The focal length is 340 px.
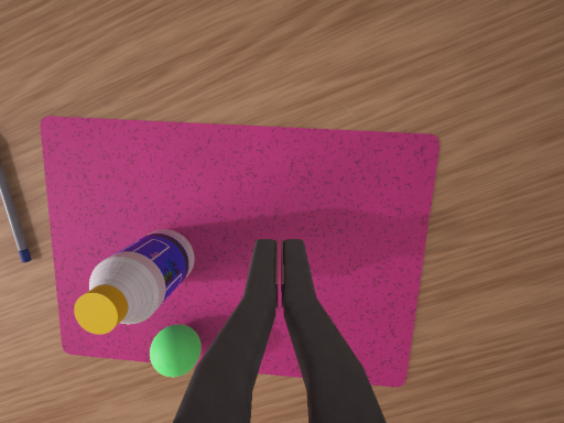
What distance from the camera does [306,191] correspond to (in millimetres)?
308

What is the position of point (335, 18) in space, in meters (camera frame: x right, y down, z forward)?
(0.044, -0.158, 0.278)

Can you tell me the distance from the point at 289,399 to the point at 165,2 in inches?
15.51

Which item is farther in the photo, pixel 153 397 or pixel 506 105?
pixel 153 397

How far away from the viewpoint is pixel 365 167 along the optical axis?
0.300m

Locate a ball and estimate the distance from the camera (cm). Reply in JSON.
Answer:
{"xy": [175, 350], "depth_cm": 30.6}

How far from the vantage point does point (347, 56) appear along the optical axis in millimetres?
283

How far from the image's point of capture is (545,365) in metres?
0.324

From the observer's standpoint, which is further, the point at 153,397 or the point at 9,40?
the point at 153,397

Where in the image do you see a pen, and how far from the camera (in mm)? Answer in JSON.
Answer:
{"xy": [13, 217], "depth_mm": 333}

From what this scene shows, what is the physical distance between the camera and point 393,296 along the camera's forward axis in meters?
0.322

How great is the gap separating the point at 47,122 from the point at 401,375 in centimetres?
41.7

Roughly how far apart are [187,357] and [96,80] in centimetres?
26.3

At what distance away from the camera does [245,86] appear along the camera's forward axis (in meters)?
0.295

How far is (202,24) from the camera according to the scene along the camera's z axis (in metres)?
0.288

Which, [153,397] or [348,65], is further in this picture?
[153,397]

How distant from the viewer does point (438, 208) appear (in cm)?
30.2

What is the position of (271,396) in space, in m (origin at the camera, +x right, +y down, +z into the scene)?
(-0.011, 0.194, 0.357)

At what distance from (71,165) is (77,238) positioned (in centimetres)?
7.2

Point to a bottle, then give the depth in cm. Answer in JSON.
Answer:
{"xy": [134, 281], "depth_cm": 24.3}
